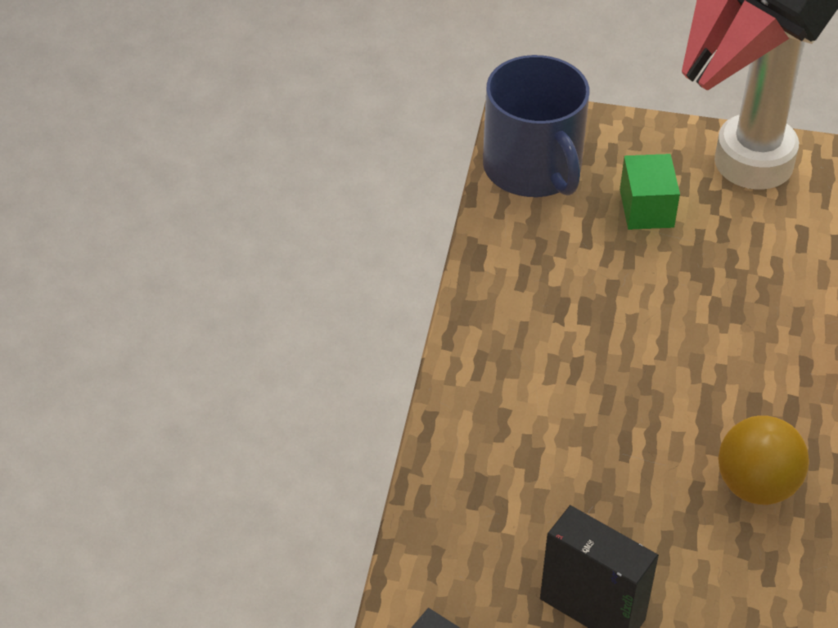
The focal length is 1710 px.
Input: The box at pixel (x=596, y=573) and the surface at (x=768, y=174): which is further from the camera?
Output: surface at (x=768, y=174)
Input: Taking the ball at pixel (x=763, y=459) as the closer one, how much farther is the surface at (x=330, y=134)? I need it in feet. Round it. Just the number.
Output: 5
Input: I need to know: is the mug at pixel (x=531, y=144) over 7 feet from the camera?
Output: no
Input: How far is the block at pixel (x=649, y=191) to the ball at pixel (x=763, y=459)? I need it in feet. Round it. Just the number.
Output: 1
